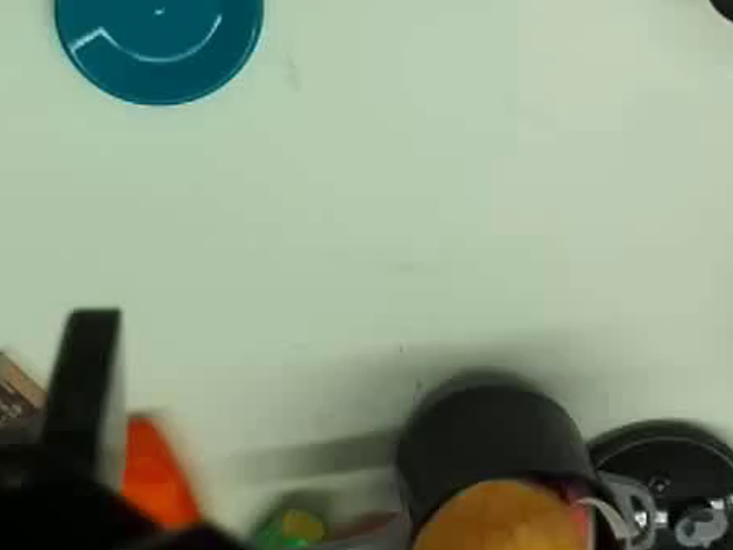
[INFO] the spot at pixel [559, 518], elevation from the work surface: 127 mm
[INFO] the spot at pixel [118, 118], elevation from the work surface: 0 mm
